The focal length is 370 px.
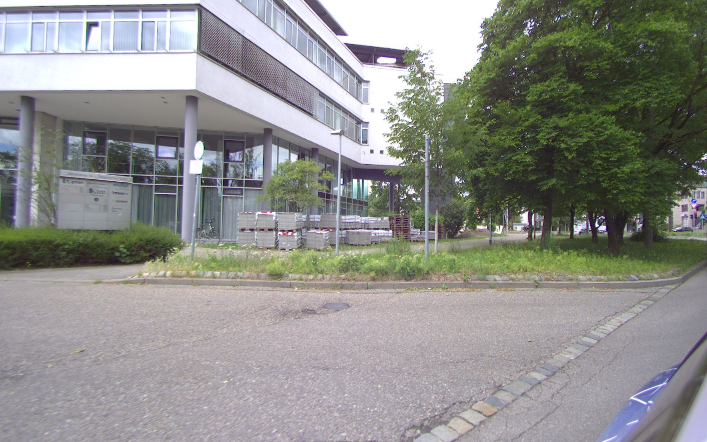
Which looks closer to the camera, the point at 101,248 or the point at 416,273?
the point at 416,273

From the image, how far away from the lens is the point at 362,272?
7.51m

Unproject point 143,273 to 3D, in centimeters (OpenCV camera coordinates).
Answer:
(-427, 114, 762)

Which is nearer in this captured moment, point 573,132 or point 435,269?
point 435,269

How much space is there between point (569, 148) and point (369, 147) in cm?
2171

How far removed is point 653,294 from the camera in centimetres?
732

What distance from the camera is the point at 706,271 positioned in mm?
10879

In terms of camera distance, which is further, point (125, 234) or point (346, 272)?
point (125, 234)

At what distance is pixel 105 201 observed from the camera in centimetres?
1072

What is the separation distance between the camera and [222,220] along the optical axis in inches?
854

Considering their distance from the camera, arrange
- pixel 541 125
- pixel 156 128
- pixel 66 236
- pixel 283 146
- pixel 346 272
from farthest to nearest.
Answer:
pixel 283 146
pixel 156 128
pixel 541 125
pixel 66 236
pixel 346 272

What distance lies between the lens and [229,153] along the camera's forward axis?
2690cm

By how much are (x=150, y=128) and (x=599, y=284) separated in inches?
904

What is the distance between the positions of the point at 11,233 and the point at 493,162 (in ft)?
44.7

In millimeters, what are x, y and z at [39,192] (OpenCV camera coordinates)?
(-9478, -712, 11209)

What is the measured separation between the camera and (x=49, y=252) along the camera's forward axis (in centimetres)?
933

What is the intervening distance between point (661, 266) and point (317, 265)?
914 cm

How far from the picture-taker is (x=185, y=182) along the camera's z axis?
52.6ft

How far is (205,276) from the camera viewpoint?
748 cm

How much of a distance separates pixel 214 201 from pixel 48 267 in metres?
12.5

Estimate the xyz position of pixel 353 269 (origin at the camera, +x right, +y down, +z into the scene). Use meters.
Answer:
(0.10, 1.06, 7.62)

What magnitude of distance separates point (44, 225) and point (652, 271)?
634 inches

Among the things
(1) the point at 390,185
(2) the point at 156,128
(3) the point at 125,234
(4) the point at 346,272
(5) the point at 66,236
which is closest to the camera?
(4) the point at 346,272
